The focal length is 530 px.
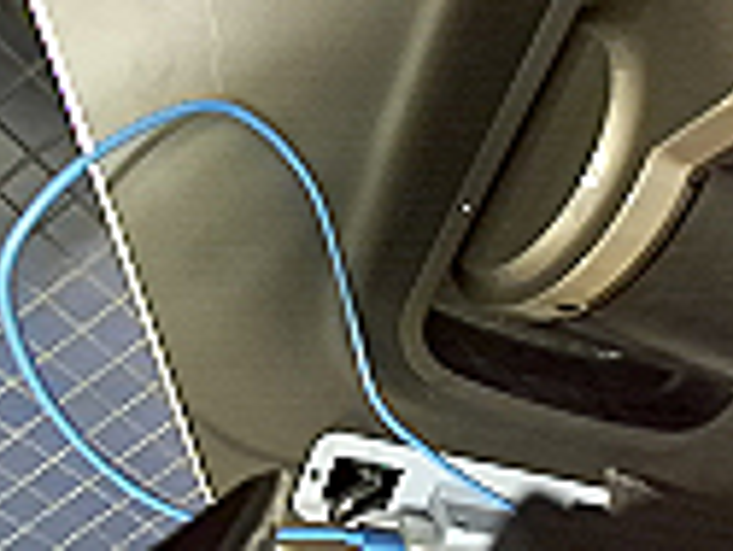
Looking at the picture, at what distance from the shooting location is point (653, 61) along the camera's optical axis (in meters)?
0.166

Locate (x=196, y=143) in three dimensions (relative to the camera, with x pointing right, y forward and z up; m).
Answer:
(-0.070, 0.215, 0.054)

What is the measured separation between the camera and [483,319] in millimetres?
312

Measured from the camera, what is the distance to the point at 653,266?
0.574 ft

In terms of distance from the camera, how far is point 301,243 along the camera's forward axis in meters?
0.237

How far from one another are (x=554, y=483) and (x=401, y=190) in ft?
0.672

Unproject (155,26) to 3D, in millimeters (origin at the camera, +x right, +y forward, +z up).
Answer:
(-81, 200, 95)

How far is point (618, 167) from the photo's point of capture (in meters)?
0.166

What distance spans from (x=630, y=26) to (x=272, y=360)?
7.77 inches

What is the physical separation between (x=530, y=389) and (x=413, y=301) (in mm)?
95

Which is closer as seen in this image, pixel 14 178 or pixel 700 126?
pixel 700 126

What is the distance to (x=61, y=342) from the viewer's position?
0.570 meters

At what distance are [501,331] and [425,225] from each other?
0.110 metres

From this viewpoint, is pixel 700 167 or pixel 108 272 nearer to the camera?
pixel 700 167

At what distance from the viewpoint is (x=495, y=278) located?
205mm

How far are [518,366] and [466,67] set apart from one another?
0.161m

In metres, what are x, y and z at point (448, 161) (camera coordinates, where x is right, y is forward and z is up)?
(0.036, 0.233, 0.050)

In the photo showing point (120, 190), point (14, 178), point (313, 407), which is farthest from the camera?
point (14, 178)

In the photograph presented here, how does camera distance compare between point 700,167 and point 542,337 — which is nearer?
point 700,167

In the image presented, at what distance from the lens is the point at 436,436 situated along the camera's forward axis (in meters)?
0.284

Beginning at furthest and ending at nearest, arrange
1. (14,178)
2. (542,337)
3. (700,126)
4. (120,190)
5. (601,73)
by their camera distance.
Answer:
(14,178)
(542,337)
(120,190)
(601,73)
(700,126)

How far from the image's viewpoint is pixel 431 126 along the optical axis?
0.752 ft

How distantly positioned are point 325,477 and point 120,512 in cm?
53.4
